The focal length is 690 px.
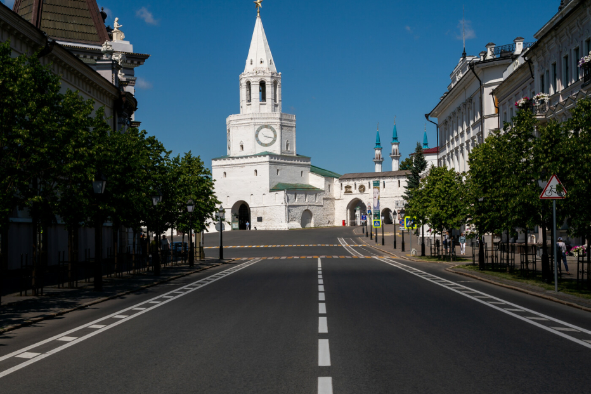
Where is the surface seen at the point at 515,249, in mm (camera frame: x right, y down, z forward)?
(14499, 3420, 45695)

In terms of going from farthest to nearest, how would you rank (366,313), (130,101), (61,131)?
(130,101) > (61,131) > (366,313)

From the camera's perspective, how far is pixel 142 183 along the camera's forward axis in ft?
109

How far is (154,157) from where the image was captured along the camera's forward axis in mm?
38715

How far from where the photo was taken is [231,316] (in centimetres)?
1412

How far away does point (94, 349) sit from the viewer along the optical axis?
10.2 metres

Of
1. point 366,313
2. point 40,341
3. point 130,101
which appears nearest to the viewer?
point 40,341

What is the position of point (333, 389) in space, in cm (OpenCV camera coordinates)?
(39, 198, 715)

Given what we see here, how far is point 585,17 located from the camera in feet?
111

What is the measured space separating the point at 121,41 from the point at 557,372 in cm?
5724

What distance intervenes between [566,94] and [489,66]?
21.5m

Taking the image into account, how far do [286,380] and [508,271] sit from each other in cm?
2387

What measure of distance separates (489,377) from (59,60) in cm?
3239

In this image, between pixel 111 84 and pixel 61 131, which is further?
pixel 111 84

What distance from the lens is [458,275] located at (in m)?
28.9

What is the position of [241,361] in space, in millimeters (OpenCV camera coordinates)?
(-687, 2090, 8834)

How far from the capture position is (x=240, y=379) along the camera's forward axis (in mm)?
7720

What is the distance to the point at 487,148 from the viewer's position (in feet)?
103

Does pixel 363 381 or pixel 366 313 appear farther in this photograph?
pixel 366 313

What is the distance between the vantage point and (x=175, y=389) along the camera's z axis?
726cm

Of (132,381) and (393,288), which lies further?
(393,288)

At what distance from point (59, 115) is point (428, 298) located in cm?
1232

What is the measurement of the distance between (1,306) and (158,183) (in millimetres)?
19718
